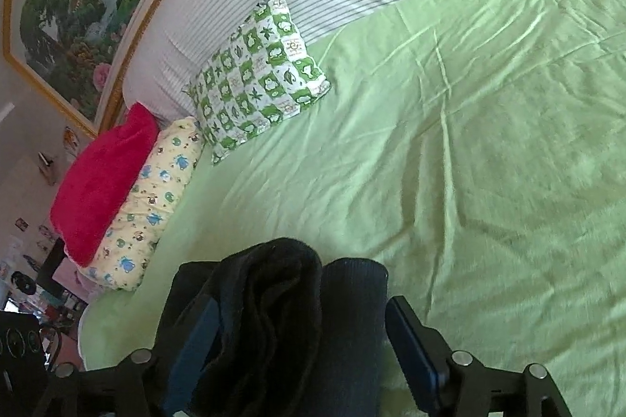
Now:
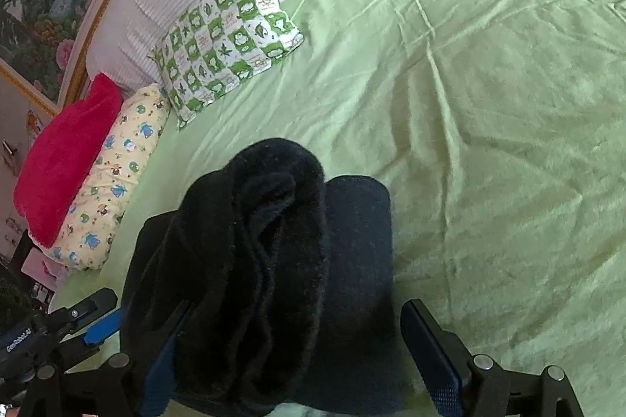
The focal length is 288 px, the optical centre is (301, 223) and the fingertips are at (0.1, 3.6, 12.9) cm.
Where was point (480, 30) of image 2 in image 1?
[492, 93]
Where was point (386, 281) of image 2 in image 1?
[371, 349]
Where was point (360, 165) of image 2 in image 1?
[370, 233]
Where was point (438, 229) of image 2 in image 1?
[423, 306]
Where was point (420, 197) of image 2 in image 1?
[414, 275]
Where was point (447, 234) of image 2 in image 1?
[429, 313]
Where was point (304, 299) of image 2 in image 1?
[297, 361]
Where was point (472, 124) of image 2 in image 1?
[469, 205]
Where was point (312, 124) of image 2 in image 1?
[333, 184]
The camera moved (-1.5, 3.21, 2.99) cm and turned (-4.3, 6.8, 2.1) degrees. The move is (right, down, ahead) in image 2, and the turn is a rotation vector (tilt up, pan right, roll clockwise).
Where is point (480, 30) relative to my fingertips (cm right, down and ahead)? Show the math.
Match in image 1: (492, 93)
Lens distortion: too large to triangulate
Estimated depth ≈ 16.9 cm
Right of the camera ≈ 15.3 cm
Down from the camera ≈ -16.6 cm
Offset = (right, down, depth) - fingertips = (15.3, -16.6, 16.9) - (0.1, 3.6, 12.9) = (15.2, -20.2, 4.0) cm
Between the fingers? no
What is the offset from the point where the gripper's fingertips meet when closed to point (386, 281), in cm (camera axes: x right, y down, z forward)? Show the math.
Match in image 1: (371, 349)
Lens distortion: too large to triangulate
Estimated depth ≈ 12.9 cm
Right of the camera ≈ 4.0 cm
Down from the camera ≈ 2.7 cm
Offset = (right, down, depth) - fingertips = (4.0, 2.7, 12.9) - (0.1, 3.6, 12.9) = (3.9, -0.9, 0.0) cm
Between the fingers? maybe
